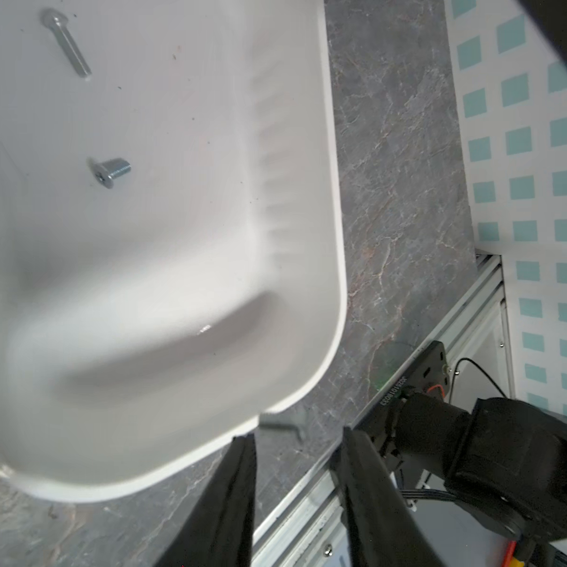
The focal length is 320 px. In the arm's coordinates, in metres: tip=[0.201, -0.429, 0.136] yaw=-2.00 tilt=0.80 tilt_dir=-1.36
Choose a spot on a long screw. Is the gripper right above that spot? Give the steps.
Long screw: pixel (66, 44)
Where the gripper would land: (168, 365)
Offset right in the picture ≈ -0.046 m
Offset up in the picture ≈ 0.149 m
Picture right, in the arm's axes = (cos(yaw), sin(yaw)) = (cos(-2.00), sin(-2.00)) = (-0.416, -0.909)
Picture up, in the arm's axes = (-sin(yaw), cos(yaw)) = (0.909, -0.416)
Move = offset right × picture right + offset up × picture up = -0.046 × (-0.416, -0.909) + 0.149 × (0.909, -0.416) = (0.155, -0.020) m
Goal = tip + move = (0.201, -0.429) + (0.155, -0.020) = (0.356, -0.449) m
Distance to move = √(0.155² + (-0.020)²) = 0.156 m
Lined up (within 0.02 m)? 0.156 ≥ 0.02, so no
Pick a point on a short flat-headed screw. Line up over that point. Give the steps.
Short flat-headed screw: pixel (108, 169)
Where the gripper would land: (168, 365)
Offset right in the picture ≈ -0.029 m
Offset up in the picture ≈ 0.100 m
Picture right, in the arm's axes = (cos(yaw), sin(yaw)) = (cos(-2.00), sin(-2.00)) = (-0.416, -0.909)
Picture up, in the arm's axes = (-sin(yaw), cos(yaw)) = (0.909, -0.416)
Move = offset right × picture right + offset up × picture up = -0.029 × (-0.416, -0.909) + 0.100 × (0.909, -0.416) = (0.103, -0.015) m
Goal = tip + move = (0.201, -0.429) + (0.103, -0.015) = (0.304, -0.444) m
Distance to move = √(0.103² + (-0.015)²) = 0.104 m
Lined up before the move (within 0.02 m)? 0.104 ≥ 0.02, so no
